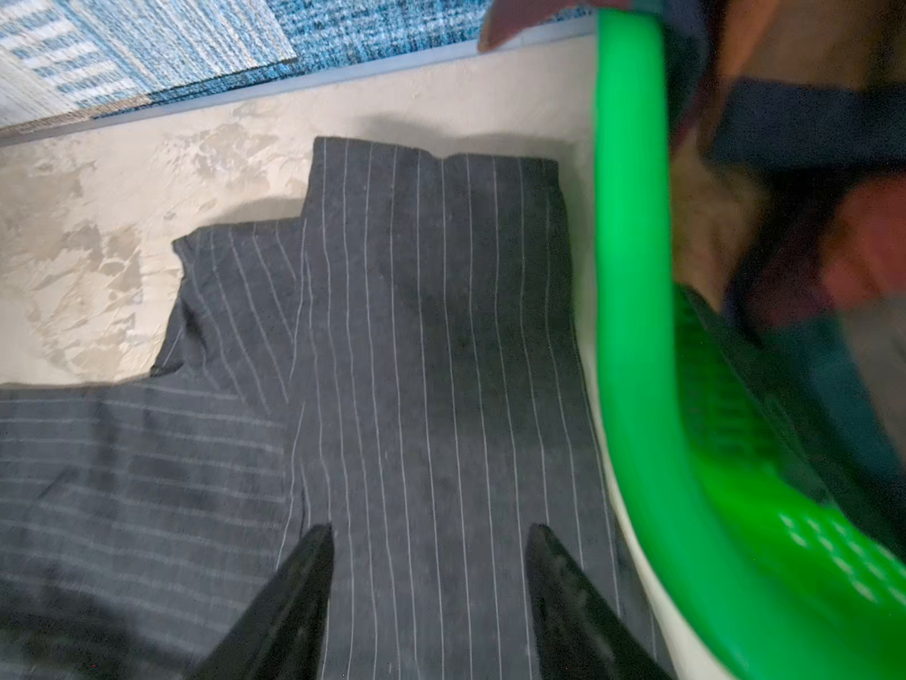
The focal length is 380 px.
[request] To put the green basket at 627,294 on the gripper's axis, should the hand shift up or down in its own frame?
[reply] To aim directly at the green basket at 627,294, the end effector must shift, in its own frame, up.
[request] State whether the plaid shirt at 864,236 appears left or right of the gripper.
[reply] Relative to the gripper, the plaid shirt at 864,236 is on the right.
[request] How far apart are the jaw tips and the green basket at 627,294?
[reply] The green basket at 627,294 sits 7.4 centimeters from the gripper's fingertips.
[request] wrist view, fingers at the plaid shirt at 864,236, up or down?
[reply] In the camera picture, the jaws need to travel toward the plaid shirt at 864,236 by going up.
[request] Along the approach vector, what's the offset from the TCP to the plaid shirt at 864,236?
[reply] The fingertips would draw even with the plaid shirt at 864,236 after a forward move of 2.3 centimeters.
